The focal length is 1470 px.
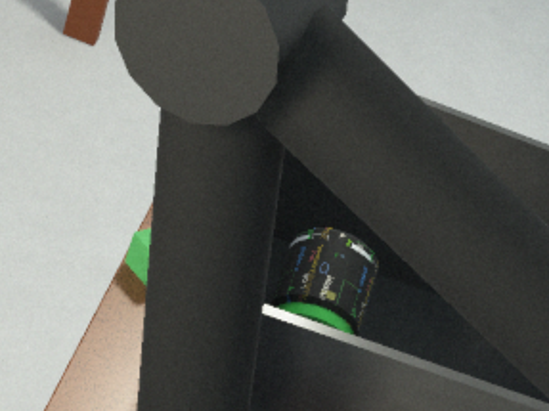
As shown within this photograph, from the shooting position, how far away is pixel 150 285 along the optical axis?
1.004 m

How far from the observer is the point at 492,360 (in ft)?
4.980

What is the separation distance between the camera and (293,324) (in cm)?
113.0

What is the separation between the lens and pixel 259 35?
845 mm

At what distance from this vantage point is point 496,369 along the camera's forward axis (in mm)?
1508

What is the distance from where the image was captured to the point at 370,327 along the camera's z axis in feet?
4.924

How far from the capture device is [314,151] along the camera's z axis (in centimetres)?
89.5
